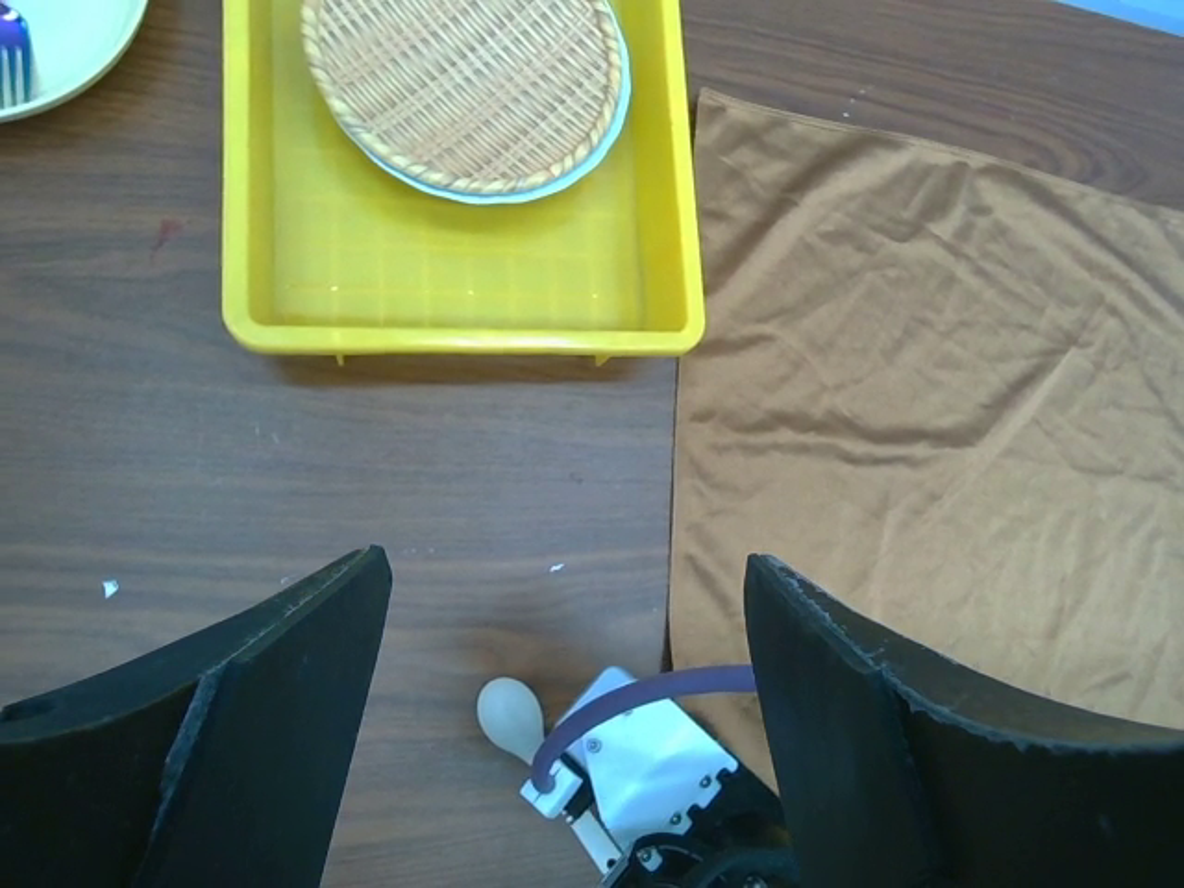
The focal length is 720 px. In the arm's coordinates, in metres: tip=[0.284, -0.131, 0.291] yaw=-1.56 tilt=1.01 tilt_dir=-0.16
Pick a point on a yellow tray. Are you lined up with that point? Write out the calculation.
Yellow tray: pixel (343, 259)
Going straight down, the gripper lands at: (451, 561)
Gap right in the image ≈ -0.067 m
Gap up in the image ≈ 0.171 m
Image right, in the arm's axes = (cos(yaw), sin(yaw)) = (cos(-1.56), sin(-1.56)) = (0.011, -1.000)
Image up, in the arm's axes = (-sin(yaw), cos(yaw)) = (1.000, 0.011)
Move = gap right · image right + gap up · image up = -0.067 · (0.011, -1.000) + 0.171 · (1.000, 0.011) = (0.170, 0.069) m
Goal = tip + move = (0.284, -0.131) + (0.170, 0.069) = (0.454, -0.062) m
Distance to move = √(0.170² + 0.069²) = 0.183 m
Lined up (within 0.02 m)? 0.183 ≥ 0.02, so no
